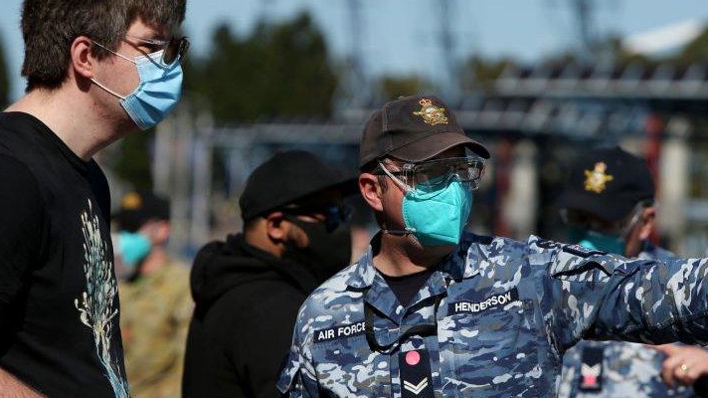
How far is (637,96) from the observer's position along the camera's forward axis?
2930 centimetres

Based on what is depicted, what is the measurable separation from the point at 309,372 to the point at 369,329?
0.22 meters

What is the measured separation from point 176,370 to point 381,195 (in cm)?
350

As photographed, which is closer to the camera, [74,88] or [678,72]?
[74,88]

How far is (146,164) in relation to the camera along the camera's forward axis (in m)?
76.9

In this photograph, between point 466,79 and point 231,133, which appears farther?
point 466,79

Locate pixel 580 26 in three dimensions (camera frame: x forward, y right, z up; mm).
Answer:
(46526, 8120, 6195)

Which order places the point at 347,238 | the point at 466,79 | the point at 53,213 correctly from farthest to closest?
the point at 466,79, the point at 347,238, the point at 53,213

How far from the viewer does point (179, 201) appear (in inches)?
2828

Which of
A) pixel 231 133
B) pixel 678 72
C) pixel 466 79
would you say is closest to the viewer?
pixel 678 72

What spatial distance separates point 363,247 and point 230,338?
6.99 m

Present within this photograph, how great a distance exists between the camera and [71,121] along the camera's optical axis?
3055 millimetres

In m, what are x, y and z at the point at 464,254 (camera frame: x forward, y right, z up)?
(3.46, 0.29, -0.15)

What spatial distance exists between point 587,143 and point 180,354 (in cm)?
3078

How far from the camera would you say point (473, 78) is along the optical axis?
218 ft

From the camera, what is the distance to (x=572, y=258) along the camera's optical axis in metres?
3.31

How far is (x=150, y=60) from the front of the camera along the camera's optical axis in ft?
10.3

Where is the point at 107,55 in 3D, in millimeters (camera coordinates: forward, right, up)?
(3074, -576, 337)

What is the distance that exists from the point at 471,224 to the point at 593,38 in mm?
9784

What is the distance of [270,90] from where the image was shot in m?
69.7

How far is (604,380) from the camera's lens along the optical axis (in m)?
4.91

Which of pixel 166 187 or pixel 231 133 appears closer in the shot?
pixel 231 133

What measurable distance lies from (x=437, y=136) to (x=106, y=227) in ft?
2.91
